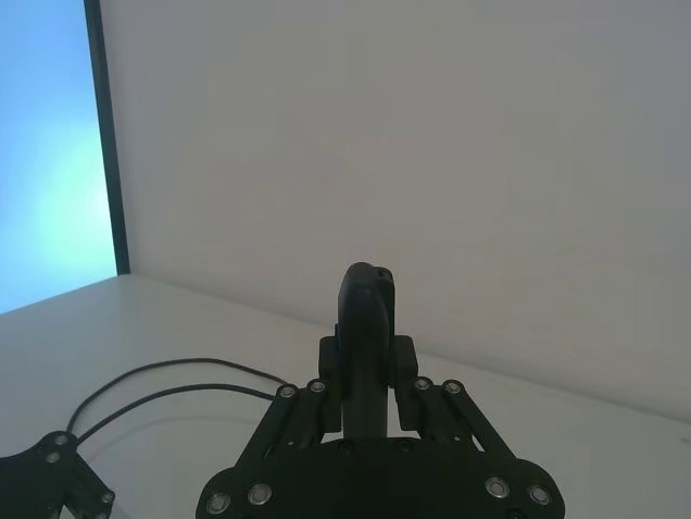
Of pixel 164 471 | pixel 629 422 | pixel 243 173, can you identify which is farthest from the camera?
pixel 243 173

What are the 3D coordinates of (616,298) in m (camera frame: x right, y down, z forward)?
(0.321, 0.046, 0.504)

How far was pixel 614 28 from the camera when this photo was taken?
1.393 ft

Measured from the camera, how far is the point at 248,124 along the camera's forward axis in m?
0.63

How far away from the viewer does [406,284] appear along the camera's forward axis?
23.91 inches

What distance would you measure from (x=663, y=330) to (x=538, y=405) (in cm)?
16.8

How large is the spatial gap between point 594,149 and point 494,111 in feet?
0.38

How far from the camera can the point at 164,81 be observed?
674mm

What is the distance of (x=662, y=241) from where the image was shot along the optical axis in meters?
0.47

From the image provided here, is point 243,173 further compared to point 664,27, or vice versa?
point 243,173

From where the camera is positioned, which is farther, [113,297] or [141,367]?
[113,297]

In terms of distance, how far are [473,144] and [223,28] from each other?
39.0 centimetres

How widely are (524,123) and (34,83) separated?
0.77 m

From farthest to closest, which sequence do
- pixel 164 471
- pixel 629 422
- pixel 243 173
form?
pixel 243 173 > pixel 629 422 > pixel 164 471

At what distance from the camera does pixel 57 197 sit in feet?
2.55

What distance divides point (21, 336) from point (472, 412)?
663 millimetres

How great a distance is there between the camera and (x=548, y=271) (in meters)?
0.53

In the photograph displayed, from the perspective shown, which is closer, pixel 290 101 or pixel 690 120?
pixel 690 120

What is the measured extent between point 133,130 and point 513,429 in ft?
2.40

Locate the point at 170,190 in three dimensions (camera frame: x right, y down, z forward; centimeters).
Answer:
(-30.2, -11.8, 73.4)

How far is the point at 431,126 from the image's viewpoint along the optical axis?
525mm

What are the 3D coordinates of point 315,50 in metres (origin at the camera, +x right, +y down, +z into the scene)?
(-0.039, -0.273, 0.557)

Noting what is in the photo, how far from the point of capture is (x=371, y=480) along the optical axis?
10.5cm
